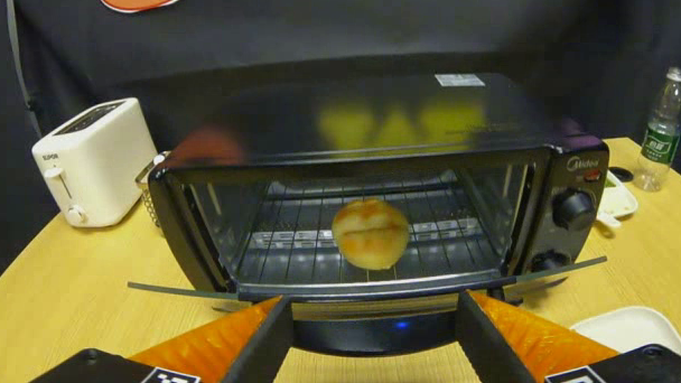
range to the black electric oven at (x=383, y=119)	265 millimetres
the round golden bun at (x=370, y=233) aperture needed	67 millimetres
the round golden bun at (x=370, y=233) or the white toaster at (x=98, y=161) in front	The round golden bun
